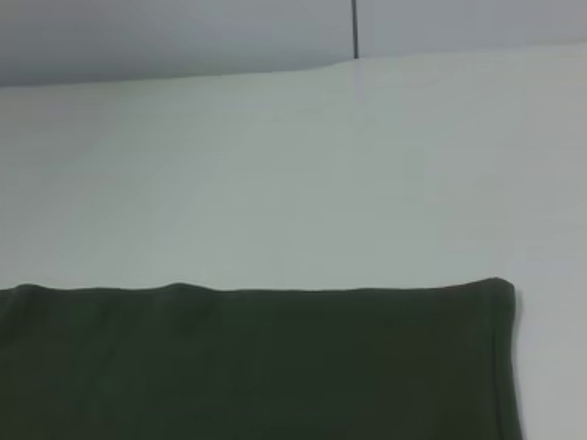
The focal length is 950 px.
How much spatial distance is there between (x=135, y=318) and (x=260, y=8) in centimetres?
38.6

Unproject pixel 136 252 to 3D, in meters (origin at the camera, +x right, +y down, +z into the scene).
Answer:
(-0.090, 0.019, 0.548)

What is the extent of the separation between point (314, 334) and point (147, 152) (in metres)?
0.28

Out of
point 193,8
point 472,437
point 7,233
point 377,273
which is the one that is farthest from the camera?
point 193,8

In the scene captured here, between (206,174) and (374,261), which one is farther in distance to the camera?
(206,174)

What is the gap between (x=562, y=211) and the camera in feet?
1.82

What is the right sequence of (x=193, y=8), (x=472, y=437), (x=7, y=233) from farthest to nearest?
(x=193, y=8) → (x=7, y=233) → (x=472, y=437)

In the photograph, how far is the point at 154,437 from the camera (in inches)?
15.46

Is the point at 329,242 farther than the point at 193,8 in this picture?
No

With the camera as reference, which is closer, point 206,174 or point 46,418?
point 46,418

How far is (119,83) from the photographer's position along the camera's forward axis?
835mm

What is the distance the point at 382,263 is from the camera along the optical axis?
0.51 meters

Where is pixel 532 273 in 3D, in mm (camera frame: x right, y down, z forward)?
(120, 27, 494)

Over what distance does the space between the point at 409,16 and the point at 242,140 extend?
0.622 ft

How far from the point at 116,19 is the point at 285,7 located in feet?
0.47

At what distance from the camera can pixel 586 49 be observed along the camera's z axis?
0.80 m

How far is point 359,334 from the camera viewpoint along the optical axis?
1.477ft

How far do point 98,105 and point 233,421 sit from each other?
45.7cm

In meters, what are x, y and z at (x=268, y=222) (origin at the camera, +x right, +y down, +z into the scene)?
(-0.015, 0.001, 0.571)

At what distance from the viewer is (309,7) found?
30.94 inches

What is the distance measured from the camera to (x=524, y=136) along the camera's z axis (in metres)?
0.66

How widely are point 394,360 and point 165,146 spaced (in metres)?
0.33

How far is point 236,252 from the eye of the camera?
0.54 meters
